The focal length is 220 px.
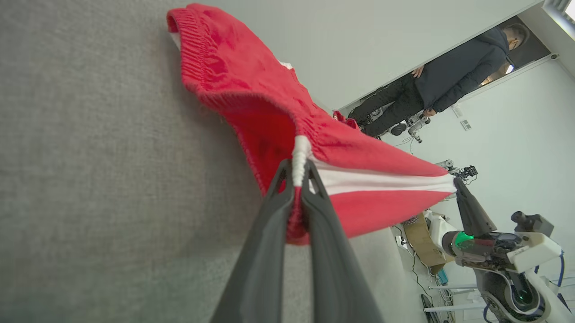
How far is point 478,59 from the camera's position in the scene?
4.930 ft

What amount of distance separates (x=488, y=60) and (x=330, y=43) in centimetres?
149.2

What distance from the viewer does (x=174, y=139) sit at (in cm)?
13.7

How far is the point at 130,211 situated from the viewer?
0.333ft

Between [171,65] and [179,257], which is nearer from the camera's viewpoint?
[179,257]

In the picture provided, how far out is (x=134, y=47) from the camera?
14.0 cm

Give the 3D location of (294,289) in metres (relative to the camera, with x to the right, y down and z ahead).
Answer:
(0.006, 0.106, 0.170)

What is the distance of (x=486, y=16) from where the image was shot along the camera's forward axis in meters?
0.799

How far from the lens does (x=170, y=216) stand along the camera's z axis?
11.6 cm

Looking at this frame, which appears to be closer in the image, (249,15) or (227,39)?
(227,39)

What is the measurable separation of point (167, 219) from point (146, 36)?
130 millimetres

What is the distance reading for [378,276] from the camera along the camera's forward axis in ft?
1.138

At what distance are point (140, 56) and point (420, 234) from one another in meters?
2.933

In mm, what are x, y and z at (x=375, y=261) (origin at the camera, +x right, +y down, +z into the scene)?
(145, 177, 356)

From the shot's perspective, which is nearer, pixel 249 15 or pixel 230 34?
pixel 230 34

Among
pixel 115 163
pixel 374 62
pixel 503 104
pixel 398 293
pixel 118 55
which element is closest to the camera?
pixel 115 163

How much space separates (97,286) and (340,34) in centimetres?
82.6

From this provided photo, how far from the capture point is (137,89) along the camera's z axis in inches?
5.10

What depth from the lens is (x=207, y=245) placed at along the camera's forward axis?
0.127m

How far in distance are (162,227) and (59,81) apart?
0.279 feet

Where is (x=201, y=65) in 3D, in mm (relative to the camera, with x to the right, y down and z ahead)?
(-63, -65, 159)

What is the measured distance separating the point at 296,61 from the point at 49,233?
2.641 feet

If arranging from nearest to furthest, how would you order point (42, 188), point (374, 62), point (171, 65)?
1. point (42, 188)
2. point (171, 65)
3. point (374, 62)
